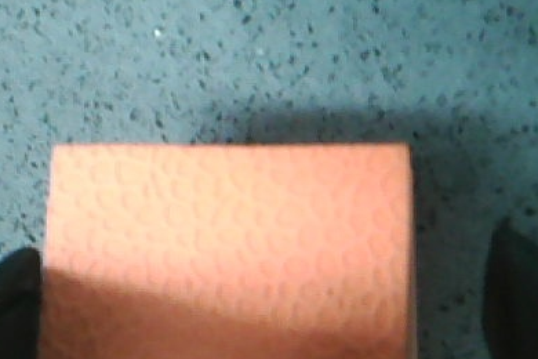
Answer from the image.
Q: Fingertips to the orange block near [231, 294], what's the distance?
A: 0.7 inches
